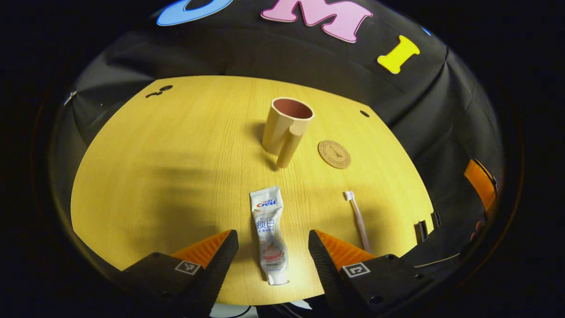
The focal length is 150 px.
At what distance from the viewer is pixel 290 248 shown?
0.193 metres

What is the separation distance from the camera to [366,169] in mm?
354

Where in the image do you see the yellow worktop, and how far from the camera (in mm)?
[164,182], 198 mm

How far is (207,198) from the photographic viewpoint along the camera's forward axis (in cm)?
20.9

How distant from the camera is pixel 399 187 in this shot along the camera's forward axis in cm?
35.4

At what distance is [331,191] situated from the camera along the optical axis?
282 millimetres

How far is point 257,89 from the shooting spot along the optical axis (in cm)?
47.9

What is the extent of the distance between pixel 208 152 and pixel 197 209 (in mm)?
125

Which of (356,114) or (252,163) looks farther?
(356,114)

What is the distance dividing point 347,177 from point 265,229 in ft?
0.734

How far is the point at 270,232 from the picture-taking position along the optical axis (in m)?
0.182

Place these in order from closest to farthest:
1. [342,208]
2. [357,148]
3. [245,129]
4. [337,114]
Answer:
[342,208], [245,129], [357,148], [337,114]

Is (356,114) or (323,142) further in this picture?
(356,114)

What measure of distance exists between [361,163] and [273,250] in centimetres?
32.3

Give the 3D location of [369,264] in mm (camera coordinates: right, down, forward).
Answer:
(57, 74, 60)

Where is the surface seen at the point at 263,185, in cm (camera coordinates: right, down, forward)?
(-3.2, 5.1, 25.2)

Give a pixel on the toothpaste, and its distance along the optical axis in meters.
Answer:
(269, 233), 0.181 meters

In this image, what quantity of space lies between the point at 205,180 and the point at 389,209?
418 mm

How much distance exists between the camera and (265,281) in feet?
0.487
